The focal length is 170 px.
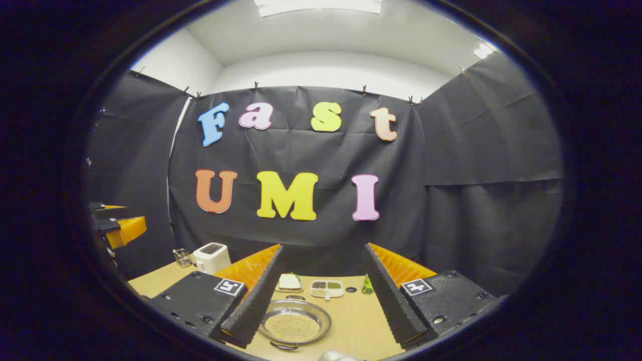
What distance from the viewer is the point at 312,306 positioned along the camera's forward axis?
43.7 centimetres

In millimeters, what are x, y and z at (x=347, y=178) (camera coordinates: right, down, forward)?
(147, -41, 944)

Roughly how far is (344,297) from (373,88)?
1.574 meters

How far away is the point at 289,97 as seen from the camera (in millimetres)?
980

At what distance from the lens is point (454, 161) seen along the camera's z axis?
699 millimetres

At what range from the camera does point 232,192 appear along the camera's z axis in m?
0.851

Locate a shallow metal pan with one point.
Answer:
(295, 323)

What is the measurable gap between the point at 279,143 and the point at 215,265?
87.8 cm

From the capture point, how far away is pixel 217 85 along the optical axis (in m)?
0.926

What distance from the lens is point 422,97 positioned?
1.036m

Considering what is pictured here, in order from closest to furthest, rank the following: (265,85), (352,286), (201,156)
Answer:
1. (352,286)
2. (201,156)
3. (265,85)

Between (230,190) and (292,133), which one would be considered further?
(292,133)

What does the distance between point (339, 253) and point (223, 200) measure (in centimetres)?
79.0

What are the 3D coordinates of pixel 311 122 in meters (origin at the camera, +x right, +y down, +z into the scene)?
(-0.069, -0.454, 0.965)

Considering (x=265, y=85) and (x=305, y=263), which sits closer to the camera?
(x=305, y=263)

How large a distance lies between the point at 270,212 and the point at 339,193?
43.0 cm

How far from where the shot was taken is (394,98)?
999mm

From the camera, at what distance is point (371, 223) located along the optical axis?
923mm
